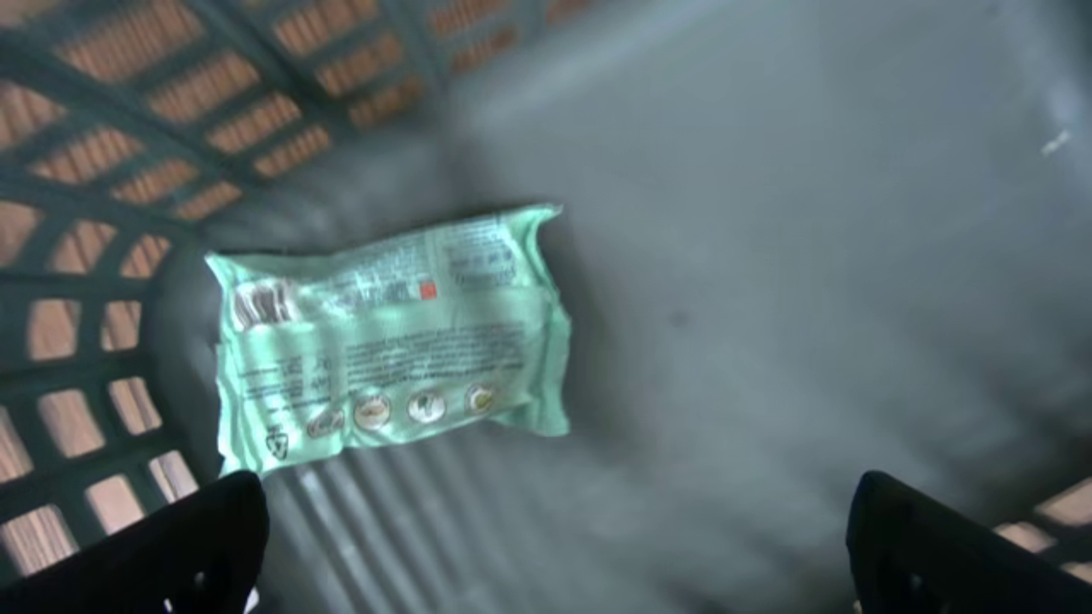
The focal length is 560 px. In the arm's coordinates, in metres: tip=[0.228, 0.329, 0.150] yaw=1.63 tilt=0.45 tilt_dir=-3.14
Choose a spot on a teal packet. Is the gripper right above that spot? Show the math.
Teal packet: at (396, 338)
Going straight down, the gripper lands at: (538, 406)
Error right in the picture: about -0.047 m
Error up in the picture: about 0.023 m
Picture right, in the arm's axes = (cos(yaw), sin(yaw)) = (cos(1.63), sin(1.63)) = (-0.059, 0.998)
Picture up, in the arm's axes = (-sin(yaw), cos(yaw)) = (-0.998, -0.059)
Move = error right * picture right + error up * picture up = -0.047 * (-0.059, 0.998) + 0.023 * (-0.998, -0.059) = (-0.020, -0.048) m
Goal = tip + move = (0.228, 0.329) + (-0.020, -0.048) = (0.208, 0.281) m
Distance to move = sqrt((-0.020)^2 + (-0.048)^2) = 0.052 m
Lined up (within 0.02 m)? 0.052 >= 0.02, so no
